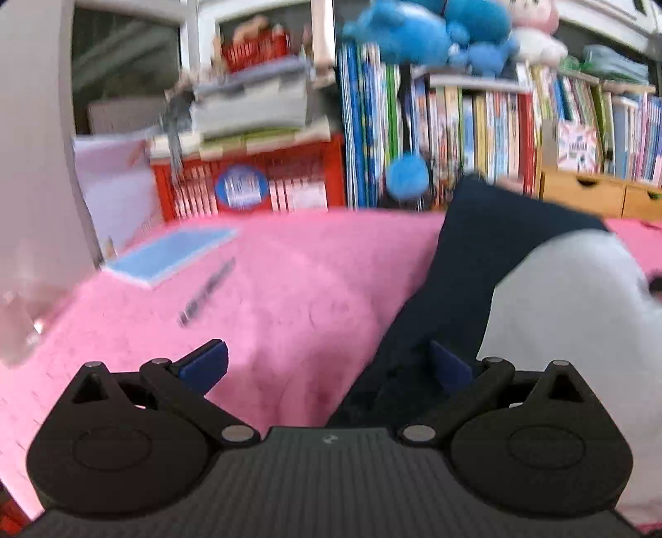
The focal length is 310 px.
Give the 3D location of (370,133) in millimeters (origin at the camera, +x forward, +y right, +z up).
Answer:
(470, 67, 219)

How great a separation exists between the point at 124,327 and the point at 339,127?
0.413 metres

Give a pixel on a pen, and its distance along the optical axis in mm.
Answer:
(206, 291), 306 mm

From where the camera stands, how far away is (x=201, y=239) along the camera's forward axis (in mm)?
449

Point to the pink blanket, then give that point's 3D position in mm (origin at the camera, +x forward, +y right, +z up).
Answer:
(298, 289), at (300, -30, -21)

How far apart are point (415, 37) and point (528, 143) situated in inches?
10.70

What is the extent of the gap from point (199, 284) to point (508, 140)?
55.6cm

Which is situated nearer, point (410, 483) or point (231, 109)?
point (410, 483)

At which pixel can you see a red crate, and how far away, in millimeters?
[257,182], 511 millimeters

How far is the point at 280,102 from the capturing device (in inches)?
15.39

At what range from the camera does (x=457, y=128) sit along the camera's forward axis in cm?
47.6

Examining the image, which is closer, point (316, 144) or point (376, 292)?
point (376, 292)

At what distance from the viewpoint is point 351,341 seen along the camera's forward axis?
0.226m

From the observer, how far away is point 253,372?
20.4cm

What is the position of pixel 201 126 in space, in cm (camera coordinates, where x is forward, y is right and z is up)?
(43.3, -20.8, 23.0)

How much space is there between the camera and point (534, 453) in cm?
4.3

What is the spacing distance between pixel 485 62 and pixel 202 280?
0.577 metres

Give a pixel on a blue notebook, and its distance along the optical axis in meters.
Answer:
(173, 257), 0.397 meters

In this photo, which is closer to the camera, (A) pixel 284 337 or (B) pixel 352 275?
(A) pixel 284 337

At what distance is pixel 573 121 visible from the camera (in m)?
0.435

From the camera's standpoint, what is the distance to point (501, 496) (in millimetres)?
36
